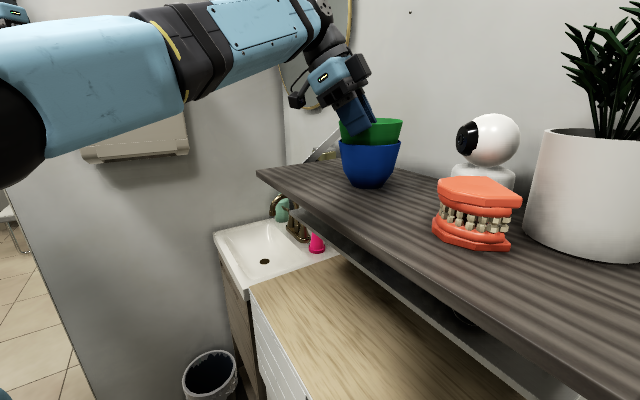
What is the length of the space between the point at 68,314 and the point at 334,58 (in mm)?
1244

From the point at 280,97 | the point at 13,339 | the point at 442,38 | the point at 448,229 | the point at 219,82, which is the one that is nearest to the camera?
the point at 219,82

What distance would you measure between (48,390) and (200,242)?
122.3cm

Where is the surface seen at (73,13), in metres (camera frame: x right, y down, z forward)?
(-0.689, -0.521, 0.768)

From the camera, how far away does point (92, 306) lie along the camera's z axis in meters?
1.009

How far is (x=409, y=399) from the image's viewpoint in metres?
0.503

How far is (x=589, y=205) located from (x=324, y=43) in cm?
37.9

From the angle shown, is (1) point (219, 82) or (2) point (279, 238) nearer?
(1) point (219, 82)

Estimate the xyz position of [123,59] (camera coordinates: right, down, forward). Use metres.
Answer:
(-0.141, -0.101, 0.197)

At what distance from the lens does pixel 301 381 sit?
0.542 meters

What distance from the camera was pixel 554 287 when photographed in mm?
249

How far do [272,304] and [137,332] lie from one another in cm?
77.3

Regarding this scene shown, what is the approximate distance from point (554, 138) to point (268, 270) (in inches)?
35.68

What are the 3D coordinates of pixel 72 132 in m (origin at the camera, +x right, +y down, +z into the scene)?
(-0.173, -0.047, 0.192)

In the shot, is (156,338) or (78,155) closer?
(78,155)

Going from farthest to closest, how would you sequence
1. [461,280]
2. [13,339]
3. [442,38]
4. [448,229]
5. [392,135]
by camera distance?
[13,339] → [442,38] → [392,135] → [448,229] → [461,280]

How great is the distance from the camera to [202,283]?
1.207 m

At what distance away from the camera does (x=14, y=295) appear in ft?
6.873

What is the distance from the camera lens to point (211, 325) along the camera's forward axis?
1.293 metres

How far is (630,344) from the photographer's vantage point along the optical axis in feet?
0.629

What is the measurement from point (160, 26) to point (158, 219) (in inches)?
38.28

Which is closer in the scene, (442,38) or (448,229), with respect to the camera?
(448,229)

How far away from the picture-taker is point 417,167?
62.4 cm
